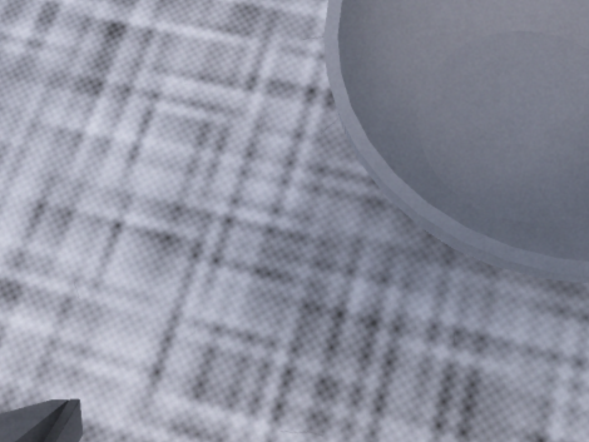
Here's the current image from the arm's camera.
Is the gripper's aim off the spot at pixel (315, 370) by no more than 3 cm? Reply YES or NO. YES
So how far away from us is the bowl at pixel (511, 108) in this picture (centimetres)? Number only. 17.2
Please give the three-axis offset from the jaws to the spot at pixel (94, 437). (in centimetres) 5.6 to the left, 3.5 down and 5.4 forward
Quick one: fingertip distance to the spot at pixel (338, 73) (centimetres)? Number only. 7.5
How much reach is still needed along the approach axis to get level with the spot at pixel (315, 370) (centimetres)? Number only. 5.9
Report the horizontal and vertical correction that brings the gripper in line with the bowl. (in centimetres) 5.1 to the right and 4.2 up
